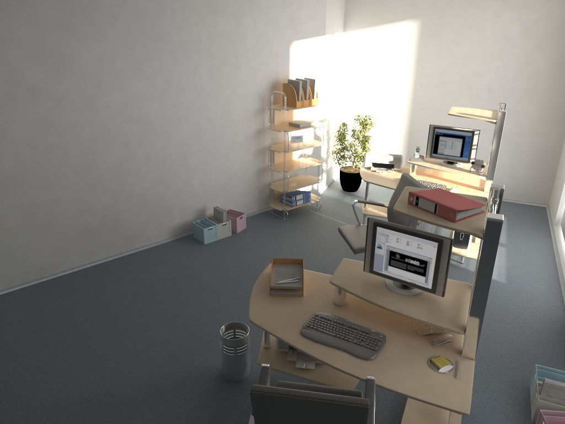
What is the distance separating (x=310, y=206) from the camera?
6.56 m

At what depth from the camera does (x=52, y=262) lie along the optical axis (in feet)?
15.7

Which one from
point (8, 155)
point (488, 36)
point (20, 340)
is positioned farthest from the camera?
point (488, 36)

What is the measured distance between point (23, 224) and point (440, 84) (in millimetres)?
5309

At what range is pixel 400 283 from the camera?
3.00 meters

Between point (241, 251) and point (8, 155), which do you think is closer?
point (8, 155)

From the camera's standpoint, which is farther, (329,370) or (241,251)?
(241,251)

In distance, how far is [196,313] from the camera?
4288mm

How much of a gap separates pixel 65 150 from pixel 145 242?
1340 mm

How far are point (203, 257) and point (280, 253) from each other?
0.83 metres

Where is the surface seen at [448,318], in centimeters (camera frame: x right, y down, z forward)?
(93, 60, 274)

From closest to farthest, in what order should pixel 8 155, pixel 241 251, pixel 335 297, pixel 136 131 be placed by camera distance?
pixel 335 297
pixel 8 155
pixel 136 131
pixel 241 251

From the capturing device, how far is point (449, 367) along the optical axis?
8.51 ft

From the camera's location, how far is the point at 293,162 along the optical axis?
6.27 meters

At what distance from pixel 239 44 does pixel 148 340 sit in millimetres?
3296

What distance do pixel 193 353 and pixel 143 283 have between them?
121 centimetres

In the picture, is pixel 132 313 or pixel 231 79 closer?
pixel 132 313

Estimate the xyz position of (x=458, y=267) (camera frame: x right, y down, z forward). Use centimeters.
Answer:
(183, 58, 508)

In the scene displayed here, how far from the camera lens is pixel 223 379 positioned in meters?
3.54

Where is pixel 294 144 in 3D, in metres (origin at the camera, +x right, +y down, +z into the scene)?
(0.16, -0.85, 6.14)

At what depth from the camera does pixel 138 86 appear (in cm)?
482

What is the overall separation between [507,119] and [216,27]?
12.9ft

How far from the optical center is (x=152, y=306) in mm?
4386
